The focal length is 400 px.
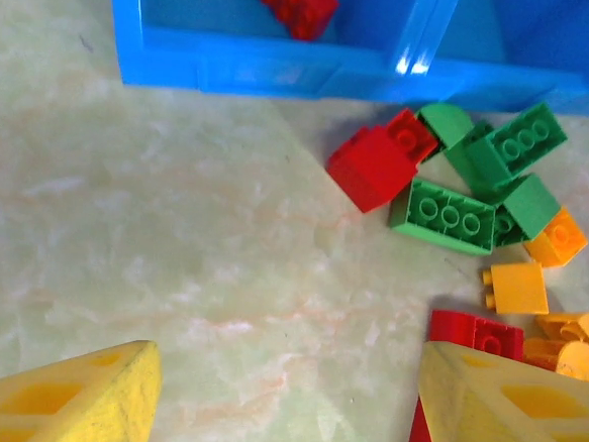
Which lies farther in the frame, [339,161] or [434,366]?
[339,161]

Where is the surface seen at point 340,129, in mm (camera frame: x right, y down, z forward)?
(31, -62, 268)

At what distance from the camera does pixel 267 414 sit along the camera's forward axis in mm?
216

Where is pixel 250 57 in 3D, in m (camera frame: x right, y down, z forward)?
(-0.022, -0.082, 0.196)

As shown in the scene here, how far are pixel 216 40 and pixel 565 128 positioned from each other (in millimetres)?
302

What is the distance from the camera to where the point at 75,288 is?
200mm

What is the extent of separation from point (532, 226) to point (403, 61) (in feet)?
0.452

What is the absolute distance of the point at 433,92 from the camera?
0.247 m

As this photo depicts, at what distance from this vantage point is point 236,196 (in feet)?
0.776

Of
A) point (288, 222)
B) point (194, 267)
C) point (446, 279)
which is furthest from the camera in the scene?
point (446, 279)

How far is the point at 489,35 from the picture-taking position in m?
0.326

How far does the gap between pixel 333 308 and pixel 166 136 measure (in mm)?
143

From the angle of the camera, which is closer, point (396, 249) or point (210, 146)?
point (210, 146)

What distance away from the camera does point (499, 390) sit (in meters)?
0.069

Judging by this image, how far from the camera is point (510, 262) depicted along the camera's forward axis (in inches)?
11.25

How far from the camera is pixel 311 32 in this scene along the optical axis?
256 mm

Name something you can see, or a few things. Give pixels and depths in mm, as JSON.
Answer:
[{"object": "blue tray", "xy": [244, 67], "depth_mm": 203}, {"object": "green bricks", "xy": [444, 215], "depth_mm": 261}]

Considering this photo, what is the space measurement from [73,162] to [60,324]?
3.37 inches
